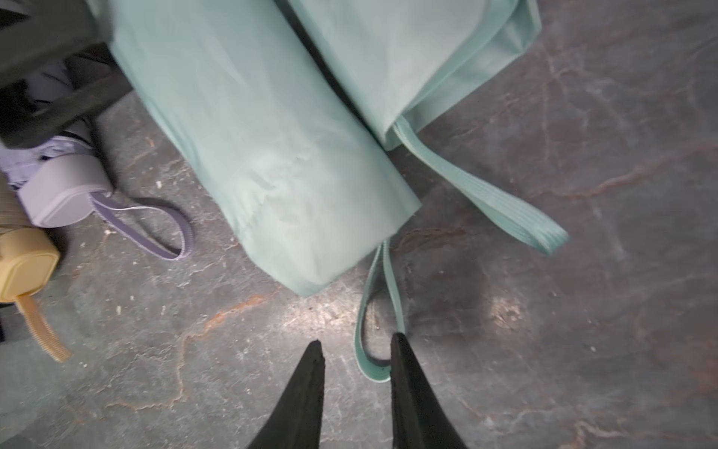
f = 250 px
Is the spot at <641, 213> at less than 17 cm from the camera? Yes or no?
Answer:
Yes
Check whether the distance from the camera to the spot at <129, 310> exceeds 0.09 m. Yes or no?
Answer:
Yes
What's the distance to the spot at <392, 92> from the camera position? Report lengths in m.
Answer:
Measured from the camera, the spot at <392, 92> is 0.075 m away.
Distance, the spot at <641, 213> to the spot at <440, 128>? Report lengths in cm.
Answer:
The estimated distance from the spot at <440, 128> to the spot at <641, 213> is 7.6 cm.
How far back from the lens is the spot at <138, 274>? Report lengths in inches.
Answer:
The spot at <138, 274> sits 6.9 in from the camera.
